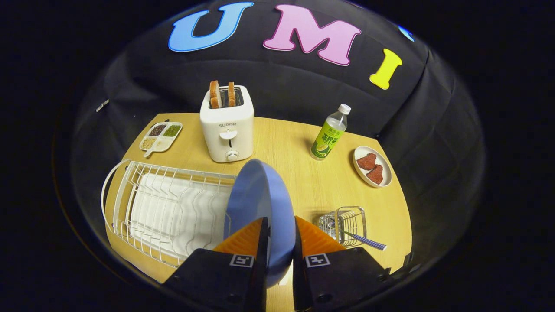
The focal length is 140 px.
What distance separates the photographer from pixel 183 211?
24.4 centimetres

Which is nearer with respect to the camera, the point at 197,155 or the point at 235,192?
the point at 235,192

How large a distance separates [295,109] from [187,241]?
2.149 ft

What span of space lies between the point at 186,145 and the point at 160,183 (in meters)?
0.164

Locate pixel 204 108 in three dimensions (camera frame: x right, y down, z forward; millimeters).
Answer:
(-170, -134, 259)

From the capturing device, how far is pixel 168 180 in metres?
0.275

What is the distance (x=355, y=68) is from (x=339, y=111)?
0.362 metres

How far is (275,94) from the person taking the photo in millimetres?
514

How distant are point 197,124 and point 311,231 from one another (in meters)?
0.508

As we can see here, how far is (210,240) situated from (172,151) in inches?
12.30

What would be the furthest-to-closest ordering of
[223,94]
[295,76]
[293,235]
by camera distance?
[295,76] > [223,94] > [293,235]

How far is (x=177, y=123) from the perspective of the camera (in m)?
0.394

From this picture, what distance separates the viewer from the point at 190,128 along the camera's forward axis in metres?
0.410

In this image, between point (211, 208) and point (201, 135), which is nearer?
point (211, 208)

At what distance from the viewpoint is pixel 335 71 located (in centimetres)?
43.1

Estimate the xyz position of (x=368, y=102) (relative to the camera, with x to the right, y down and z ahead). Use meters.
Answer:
(0.455, -0.356, 0.573)

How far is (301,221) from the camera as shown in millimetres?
123

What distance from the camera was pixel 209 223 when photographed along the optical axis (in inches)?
9.69

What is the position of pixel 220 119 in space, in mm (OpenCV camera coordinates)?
(-119, -94, 250)

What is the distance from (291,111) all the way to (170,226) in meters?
0.644

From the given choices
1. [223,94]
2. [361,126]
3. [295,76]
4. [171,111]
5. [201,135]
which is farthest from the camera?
[361,126]

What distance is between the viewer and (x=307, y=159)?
1.419 ft

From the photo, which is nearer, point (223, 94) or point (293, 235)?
point (293, 235)
